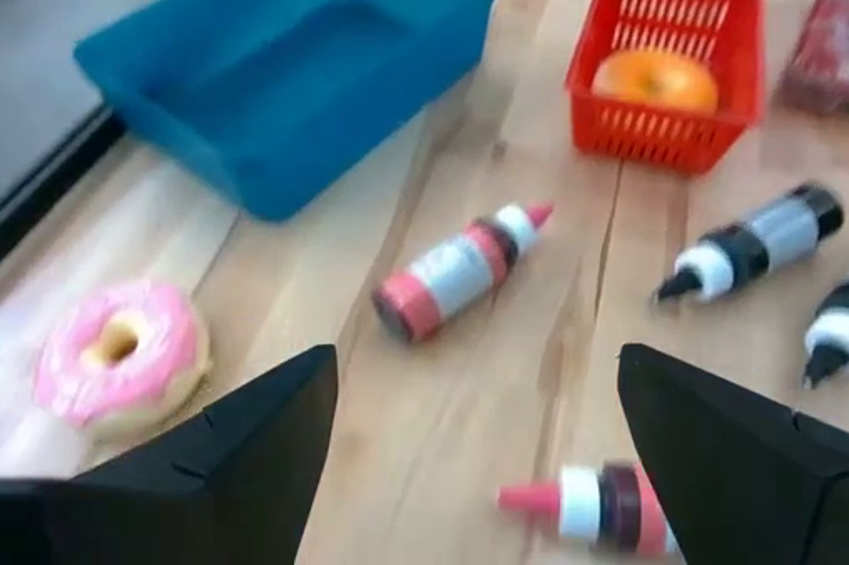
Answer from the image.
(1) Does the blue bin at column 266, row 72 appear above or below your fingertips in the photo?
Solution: Above
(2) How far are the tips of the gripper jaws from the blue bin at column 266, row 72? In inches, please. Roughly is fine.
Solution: 16 inches
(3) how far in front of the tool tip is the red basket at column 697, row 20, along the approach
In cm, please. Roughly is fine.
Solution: 34 centimeters
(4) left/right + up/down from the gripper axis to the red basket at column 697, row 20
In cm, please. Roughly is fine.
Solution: Right: 19 centimeters, up: 9 centimeters
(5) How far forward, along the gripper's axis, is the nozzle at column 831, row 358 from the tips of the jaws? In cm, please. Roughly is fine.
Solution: 13 centimeters
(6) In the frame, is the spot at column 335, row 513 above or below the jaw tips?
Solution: Below
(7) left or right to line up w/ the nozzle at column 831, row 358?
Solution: Right
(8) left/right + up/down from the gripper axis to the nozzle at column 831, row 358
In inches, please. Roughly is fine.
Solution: Right: 7 inches, down: 3 inches
